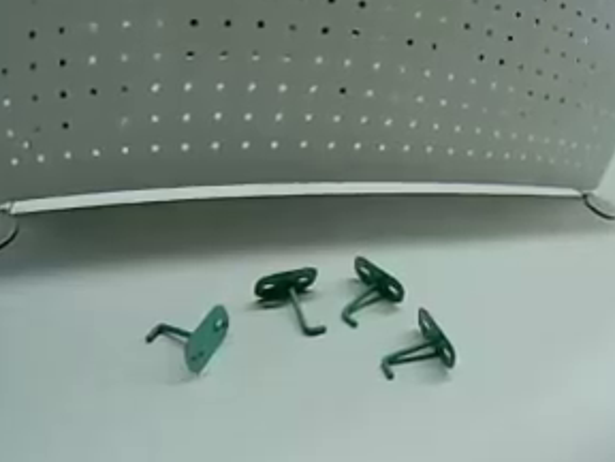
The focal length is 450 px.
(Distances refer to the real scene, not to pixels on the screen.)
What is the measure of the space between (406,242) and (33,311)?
30.2 cm

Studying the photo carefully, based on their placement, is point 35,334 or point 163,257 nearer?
point 35,334

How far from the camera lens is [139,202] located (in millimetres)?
383

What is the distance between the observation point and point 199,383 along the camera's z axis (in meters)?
0.242

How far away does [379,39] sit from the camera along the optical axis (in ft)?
1.158

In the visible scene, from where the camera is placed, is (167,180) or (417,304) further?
(167,180)

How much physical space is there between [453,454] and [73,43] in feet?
1.240

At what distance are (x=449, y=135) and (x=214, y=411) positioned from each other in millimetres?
337

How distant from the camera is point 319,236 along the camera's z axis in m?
0.373

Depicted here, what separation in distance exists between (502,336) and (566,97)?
30.4 cm

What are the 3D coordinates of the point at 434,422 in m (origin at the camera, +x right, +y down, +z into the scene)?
(0.070, 0.109, 0.234)

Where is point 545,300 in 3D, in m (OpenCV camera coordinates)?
(0.198, 0.057, 0.338)

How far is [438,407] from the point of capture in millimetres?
244

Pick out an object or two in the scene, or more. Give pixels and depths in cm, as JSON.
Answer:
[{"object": "white worktop", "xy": [423, 452], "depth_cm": 21.7}]

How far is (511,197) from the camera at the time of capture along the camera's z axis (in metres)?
0.489

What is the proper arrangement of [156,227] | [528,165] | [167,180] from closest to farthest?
[156,227]
[167,180]
[528,165]

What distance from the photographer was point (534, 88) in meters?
0.415

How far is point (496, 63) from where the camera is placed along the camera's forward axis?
1.273ft
